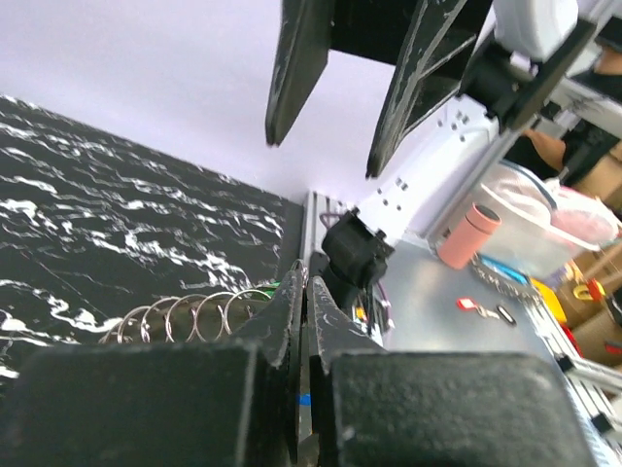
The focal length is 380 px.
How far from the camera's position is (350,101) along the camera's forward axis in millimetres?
711

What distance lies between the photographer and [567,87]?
0.853 meters

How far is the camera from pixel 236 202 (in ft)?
2.242

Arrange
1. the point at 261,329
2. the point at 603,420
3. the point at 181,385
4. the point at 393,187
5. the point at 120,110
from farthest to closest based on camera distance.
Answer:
the point at 120,110
the point at 603,420
the point at 393,187
the point at 261,329
the point at 181,385

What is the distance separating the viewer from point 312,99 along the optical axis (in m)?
0.711

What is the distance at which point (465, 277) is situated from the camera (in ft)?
2.616

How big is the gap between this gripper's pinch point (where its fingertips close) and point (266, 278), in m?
0.423

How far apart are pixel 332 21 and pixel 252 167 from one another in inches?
24.55

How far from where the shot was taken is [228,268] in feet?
1.801

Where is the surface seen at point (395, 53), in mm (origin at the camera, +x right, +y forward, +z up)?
(40, 182, 89)

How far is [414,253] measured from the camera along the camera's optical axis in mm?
796

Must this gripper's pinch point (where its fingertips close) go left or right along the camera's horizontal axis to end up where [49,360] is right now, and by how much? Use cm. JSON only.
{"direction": "left", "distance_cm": 2.1}

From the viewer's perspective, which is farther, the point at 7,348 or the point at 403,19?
the point at 7,348

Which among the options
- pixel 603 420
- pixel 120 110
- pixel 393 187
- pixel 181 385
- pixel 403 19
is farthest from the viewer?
pixel 120 110

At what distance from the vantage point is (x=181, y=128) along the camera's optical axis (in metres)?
0.739

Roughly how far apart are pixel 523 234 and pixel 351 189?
1.314 feet

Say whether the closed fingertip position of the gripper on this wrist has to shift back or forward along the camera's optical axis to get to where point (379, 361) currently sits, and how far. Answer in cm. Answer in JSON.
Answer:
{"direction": "back", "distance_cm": 11.6}

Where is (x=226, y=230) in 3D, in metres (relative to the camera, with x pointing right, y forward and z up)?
(-0.138, 0.615, 0.011)

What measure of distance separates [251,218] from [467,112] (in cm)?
38.2

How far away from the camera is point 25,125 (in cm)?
61.4

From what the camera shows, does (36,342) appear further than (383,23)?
Yes

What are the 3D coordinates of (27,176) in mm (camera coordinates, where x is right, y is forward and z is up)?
(-402, 529, 85)

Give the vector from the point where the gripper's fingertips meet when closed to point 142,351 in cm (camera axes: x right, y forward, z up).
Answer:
(-1.4, -11.5, 0.9)

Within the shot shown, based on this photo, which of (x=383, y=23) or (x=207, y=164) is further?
(x=207, y=164)

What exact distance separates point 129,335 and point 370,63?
0.575 metres

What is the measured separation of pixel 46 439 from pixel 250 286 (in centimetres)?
51.7

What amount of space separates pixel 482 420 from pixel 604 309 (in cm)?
286.8
